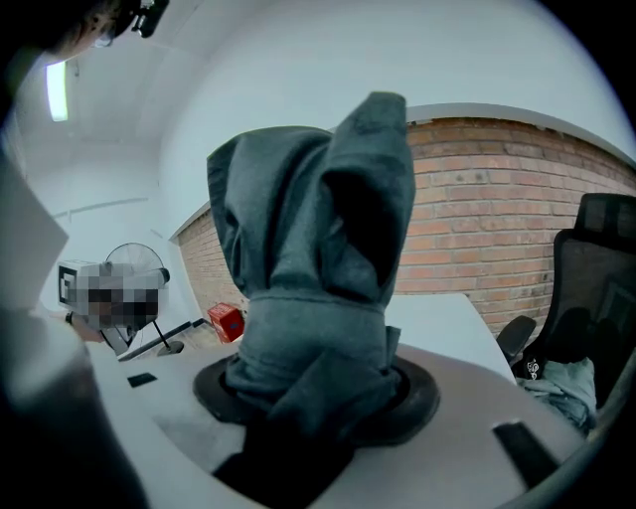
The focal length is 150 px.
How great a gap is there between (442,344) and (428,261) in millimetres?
308

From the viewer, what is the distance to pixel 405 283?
1.875 ft

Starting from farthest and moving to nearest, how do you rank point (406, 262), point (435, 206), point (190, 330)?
point (190, 330)
point (406, 262)
point (435, 206)

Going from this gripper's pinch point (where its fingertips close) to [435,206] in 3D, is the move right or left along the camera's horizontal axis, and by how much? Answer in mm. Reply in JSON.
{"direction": "right", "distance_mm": 441}

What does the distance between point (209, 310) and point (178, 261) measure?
1220mm

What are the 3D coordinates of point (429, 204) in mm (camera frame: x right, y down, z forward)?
(414, -200, 463)

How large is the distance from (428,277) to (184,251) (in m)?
2.571

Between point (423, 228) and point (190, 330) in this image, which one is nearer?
point (423, 228)

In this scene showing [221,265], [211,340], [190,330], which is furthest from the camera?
[190,330]

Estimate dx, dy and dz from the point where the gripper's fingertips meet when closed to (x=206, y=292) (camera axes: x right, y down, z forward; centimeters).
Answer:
(-136.6, 37.2, 146.8)

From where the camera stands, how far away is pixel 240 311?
1.254 metres

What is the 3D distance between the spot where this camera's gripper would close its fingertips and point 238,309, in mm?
1395

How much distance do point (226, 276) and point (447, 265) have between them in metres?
1.537

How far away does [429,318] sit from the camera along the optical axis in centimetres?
40.9

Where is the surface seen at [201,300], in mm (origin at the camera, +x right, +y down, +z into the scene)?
(-1649, 601, 1769)

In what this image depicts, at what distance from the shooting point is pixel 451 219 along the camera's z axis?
43.6 centimetres

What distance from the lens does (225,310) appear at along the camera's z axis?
1.201m

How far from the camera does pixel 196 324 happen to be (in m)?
1.859

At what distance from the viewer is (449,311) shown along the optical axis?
15.81 inches

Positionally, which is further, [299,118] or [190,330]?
[190,330]

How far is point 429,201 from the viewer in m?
0.461

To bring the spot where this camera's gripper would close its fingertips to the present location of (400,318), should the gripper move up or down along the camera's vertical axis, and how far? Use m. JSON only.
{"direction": "down", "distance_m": 0.154}

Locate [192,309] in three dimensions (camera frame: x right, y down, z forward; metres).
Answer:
(-1.935, 0.793, 1.848)

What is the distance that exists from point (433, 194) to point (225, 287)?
1642 mm

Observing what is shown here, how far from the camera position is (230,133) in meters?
0.638

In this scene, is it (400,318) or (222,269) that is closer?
(400,318)

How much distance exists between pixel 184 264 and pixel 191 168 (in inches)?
61.29
